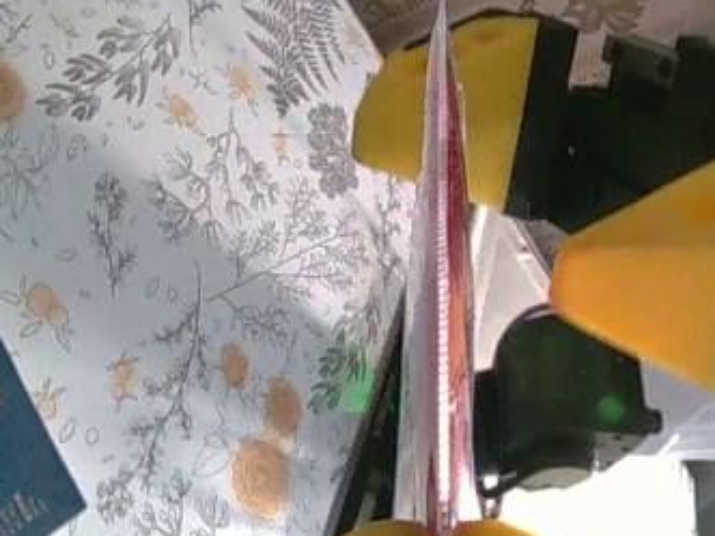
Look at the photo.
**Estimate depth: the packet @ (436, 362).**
Along the camera's viewing axis, the packet @ (436, 362) is 3.6 inches out.

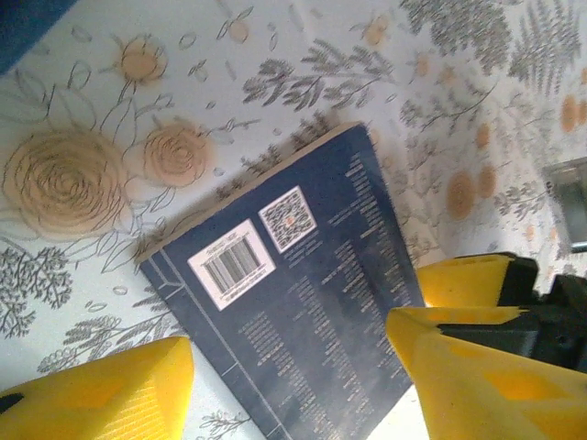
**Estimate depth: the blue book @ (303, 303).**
Along the camera's viewing axis, the blue book @ (303, 303) is 7.4 inches out.

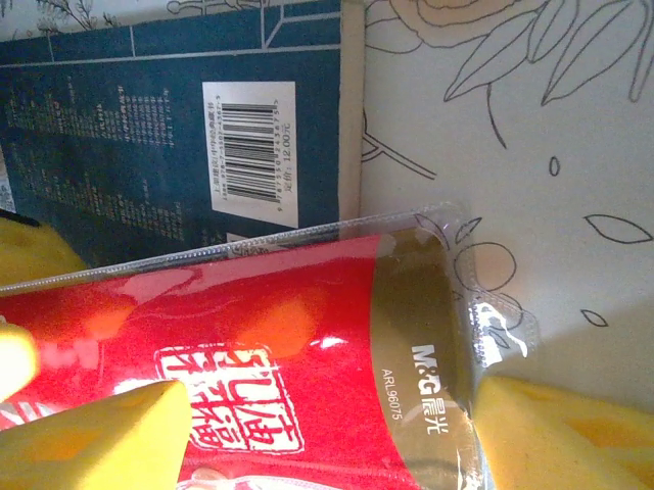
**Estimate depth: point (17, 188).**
Along the camera's viewing axis, point (17, 188) is 7.4 inches out.

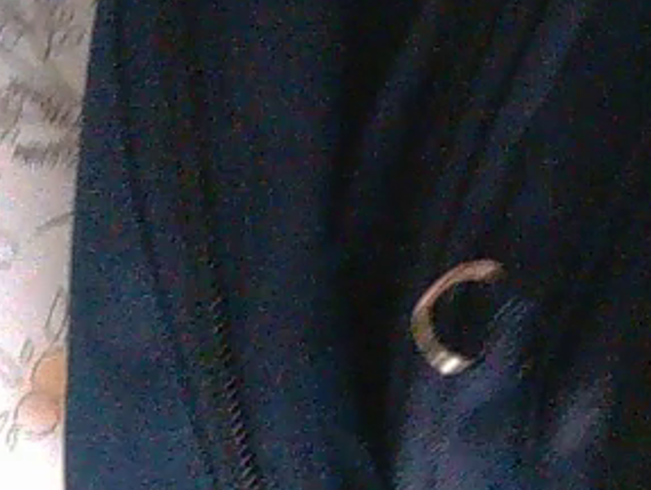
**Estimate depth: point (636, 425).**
Along the camera's viewing axis, point (636, 425) is 4.4 inches out.

